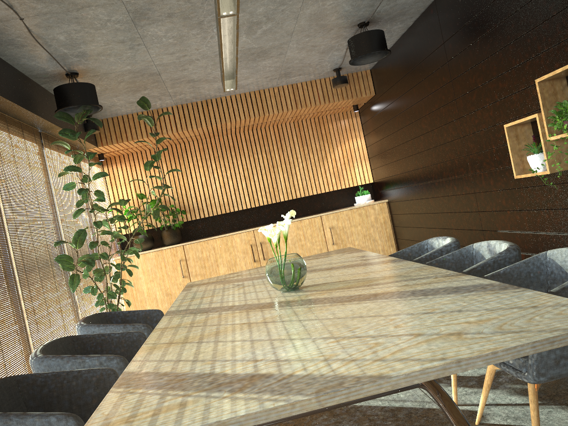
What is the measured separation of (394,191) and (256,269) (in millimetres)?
4014

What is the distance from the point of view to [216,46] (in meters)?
5.69

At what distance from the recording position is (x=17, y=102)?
4.95 m

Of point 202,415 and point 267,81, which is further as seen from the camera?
point 267,81

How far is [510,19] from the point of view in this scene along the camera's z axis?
14.4 feet

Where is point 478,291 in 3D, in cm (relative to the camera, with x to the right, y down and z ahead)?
(91, 37, 229)

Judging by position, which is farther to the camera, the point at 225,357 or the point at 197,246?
the point at 197,246

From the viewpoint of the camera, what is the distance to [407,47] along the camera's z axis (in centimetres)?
664

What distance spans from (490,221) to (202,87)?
4.39 meters

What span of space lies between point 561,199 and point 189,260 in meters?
5.92

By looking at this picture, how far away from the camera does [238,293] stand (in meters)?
3.77

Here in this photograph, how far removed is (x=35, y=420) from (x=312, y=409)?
132 cm

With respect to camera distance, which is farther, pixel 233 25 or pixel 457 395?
pixel 233 25

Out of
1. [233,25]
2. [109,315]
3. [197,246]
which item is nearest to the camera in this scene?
[233,25]

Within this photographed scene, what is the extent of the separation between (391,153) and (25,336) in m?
5.89

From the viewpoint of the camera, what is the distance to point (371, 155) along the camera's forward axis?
30.2 ft

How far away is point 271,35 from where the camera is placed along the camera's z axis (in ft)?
18.7

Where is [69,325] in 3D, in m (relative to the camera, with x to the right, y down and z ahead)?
(-2.50, 1.31, 5.74)

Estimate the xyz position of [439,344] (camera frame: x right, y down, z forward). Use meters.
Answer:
(0.53, 0.45, 1.68)

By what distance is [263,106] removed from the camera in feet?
26.7

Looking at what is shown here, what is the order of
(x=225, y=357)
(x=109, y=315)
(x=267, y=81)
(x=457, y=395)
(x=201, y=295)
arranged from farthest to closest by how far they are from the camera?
(x=267, y=81) → (x=109, y=315) → (x=201, y=295) → (x=457, y=395) → (x=225, y=357)

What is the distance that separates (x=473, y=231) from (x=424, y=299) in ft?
12.7

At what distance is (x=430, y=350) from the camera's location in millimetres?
1644
